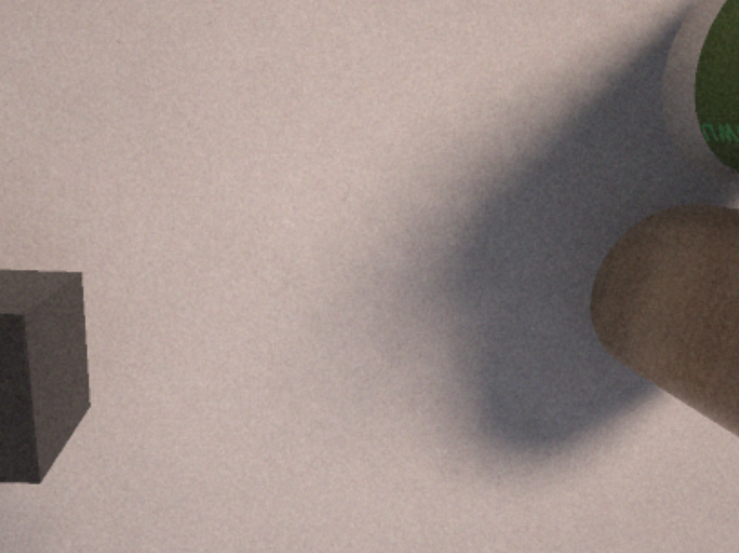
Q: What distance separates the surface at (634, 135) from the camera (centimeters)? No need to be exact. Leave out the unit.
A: 21
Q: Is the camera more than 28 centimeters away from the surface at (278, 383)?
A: no
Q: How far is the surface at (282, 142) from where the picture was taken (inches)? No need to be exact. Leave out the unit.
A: 8
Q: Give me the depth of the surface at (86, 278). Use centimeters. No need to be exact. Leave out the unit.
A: 19
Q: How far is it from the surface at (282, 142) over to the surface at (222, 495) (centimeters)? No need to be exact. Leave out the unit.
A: 13
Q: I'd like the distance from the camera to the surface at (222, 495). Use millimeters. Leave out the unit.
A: 214
